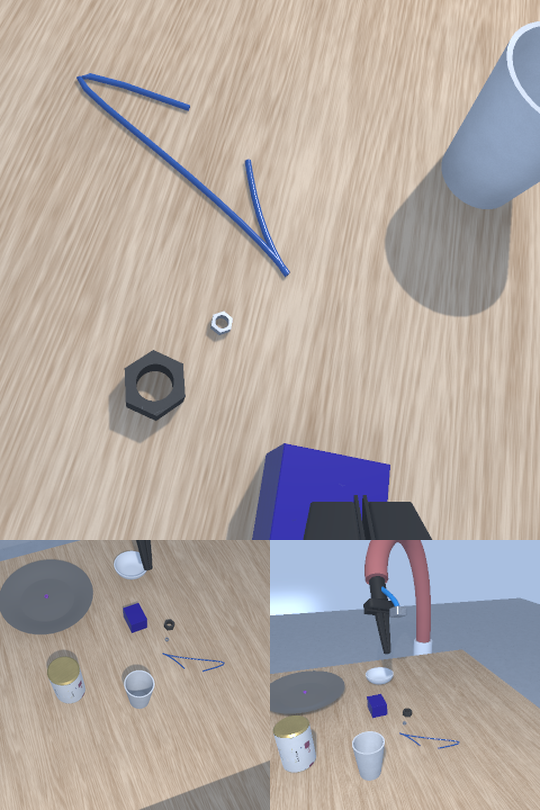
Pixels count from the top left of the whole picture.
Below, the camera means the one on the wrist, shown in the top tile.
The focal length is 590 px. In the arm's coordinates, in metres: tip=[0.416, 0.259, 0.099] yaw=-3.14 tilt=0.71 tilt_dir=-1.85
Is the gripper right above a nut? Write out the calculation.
Nut: pixel (150, 365)
Going straight down, the gripper lands at: (219, 528)
Gap right in the picture ≈ -0.036 m
Gap up in the picture ≈ 0.067 m
Picture right, in the arm's axes = (cos(yaw), sin(yaw)) = (cos(-3.14), sin(-3.14)) = (-1.000, -0.002)
Picture up, in the arm's axes = (-sin(yaw), cos(yaw)) = (0.002, -1.000)
Move = gap right · picture right + gap up · picture up = -0.036 · (-1.000, -0.002) + 0.067 · (0.002, -1.000) = (0.036, -0.067) m
New position = tip + move = (0.416, 0.259) + (0.036, -0.067) = (0.452, 0.192) m
Length of the move = √(0.036² + (-0.067)²) = 0.076 m
Lined up (within 0.02 m)? 0.076 ≥ 0.02, so no
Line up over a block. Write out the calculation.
Block: pixel (308, 483)
Going straight down, the gripper lands at: (219, 528)
Gap right in the picture ≈ 0.030 m
Gap up in the picture ≈ 0.016 m
Picture right, in the arm's axes = (cos(yaw), sin(yaw)) = (cos(-3.14), sin(-3.14)) = (-1.000, -0.002)
Picture up, in the arm's axes = (-sin(yaw), cos(yaw)) = (0.002, -1.000)
Move = gap right · picture right + gap up · picture up = 0.030 · (-1.000, -0.002) + 0.016 · (0.002, -1.000) = (-0.030, -0.016) m
New position = tip + move = (0.416, 0.259) + (-0.030, -0.016) = (0.386, 0.243) m
Length of the move = √((-0.030)² + (-0.016)²) = 0.034 m
Already lined up (within 0.02 m)? 0.034 ≥ 0.02, so no
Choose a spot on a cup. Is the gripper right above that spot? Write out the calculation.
Cup: pixel (520, 131)
Going straight down, the gripper lands at: (219, 528)
Gap right in the picture ≈ 0.129 m
Gap up in the picture ≈ 0.176 m
Picture right, in the arm's axes = (cos(yaw), sin(yaw)) = (cos(-3.14), sin(-3.14)) = (-1.000, -0.002)
Picture up, in the arm's axes = (-sin(yaw), cos(yaw)) = (0.002, -1.000)
Move = gap right · picture right + gap up · picture up = 0.129 · (-1.000, -0.002) + 0.176 · (0.002, -1.000) = (-0.129, -0.176) m
New position = tip + move = (0.416, 0.259) + (-0.129, -0.176) = (0.287, 0.083) m
Length of the move = √((-0.129)² + (-0.176)²) = 0.218 m
Lined up (within 0.02 m)? 0.218 ≥ 0.02, so no
